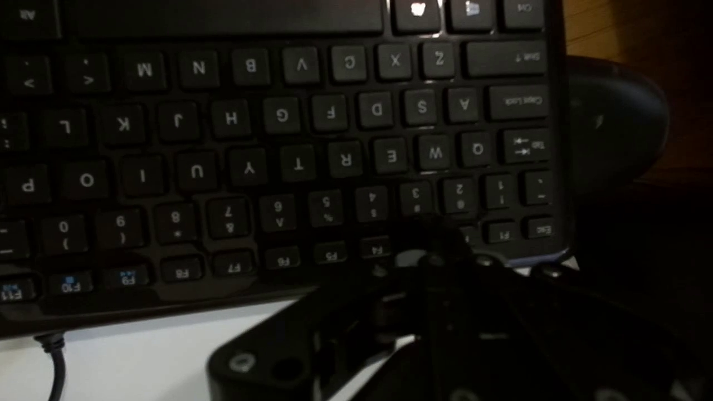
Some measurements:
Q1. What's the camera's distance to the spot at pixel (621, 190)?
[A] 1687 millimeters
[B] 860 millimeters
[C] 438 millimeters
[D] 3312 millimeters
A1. C

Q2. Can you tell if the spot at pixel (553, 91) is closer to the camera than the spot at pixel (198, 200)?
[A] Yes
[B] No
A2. B

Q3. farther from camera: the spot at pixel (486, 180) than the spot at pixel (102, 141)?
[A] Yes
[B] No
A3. A

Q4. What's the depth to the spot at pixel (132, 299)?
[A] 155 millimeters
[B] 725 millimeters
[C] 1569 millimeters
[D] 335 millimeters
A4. A

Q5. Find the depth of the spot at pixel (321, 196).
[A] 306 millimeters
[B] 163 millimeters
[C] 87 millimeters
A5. B

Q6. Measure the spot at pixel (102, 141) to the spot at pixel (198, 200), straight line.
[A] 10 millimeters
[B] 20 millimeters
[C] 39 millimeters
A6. C

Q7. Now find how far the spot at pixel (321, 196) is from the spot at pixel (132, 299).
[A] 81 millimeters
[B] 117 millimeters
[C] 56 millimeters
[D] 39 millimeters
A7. A

